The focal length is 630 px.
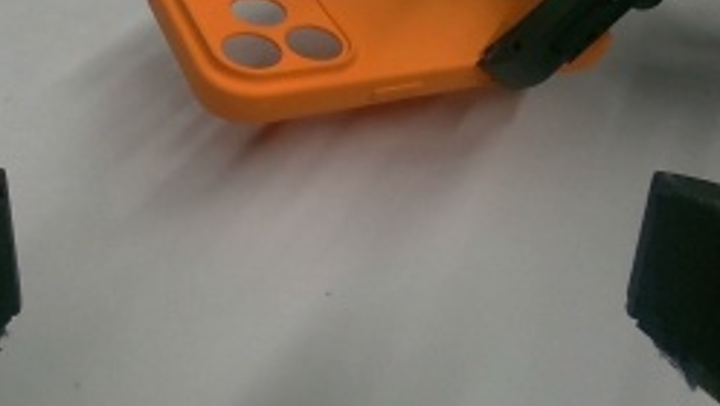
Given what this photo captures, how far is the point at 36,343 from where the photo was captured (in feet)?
0.51

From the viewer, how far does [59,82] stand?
0.683ft

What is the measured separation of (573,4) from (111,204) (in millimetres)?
146

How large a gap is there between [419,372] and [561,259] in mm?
70

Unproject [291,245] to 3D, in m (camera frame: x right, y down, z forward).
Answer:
(-0.022, 0.013, 0.196)

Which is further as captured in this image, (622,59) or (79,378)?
(622,59)

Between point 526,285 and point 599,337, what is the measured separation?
0.083ft

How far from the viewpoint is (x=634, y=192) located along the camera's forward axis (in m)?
0.25

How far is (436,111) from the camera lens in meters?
0.25

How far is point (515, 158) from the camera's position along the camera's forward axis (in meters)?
0.25

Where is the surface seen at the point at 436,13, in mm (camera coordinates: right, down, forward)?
(25, -62, 207)

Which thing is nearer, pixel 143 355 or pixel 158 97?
pixel 143 355

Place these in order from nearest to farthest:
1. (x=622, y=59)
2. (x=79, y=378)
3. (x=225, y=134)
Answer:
(x=79, y=378) < (x=225, y=134) < (x=622, y=59)

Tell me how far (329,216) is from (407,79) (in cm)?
5.2

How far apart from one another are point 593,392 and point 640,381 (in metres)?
0.02

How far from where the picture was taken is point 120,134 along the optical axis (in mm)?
202

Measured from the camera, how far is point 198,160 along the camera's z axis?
20.5cm

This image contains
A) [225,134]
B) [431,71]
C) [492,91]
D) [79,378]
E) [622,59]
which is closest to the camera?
[79,378]

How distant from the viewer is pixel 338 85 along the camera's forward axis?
169mm

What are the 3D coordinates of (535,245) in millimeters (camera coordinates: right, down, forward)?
(58, 14, 224)

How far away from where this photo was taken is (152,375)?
0.16m

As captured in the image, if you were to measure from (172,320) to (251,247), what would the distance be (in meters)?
0.03

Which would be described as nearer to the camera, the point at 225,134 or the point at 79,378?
the point at 79,378
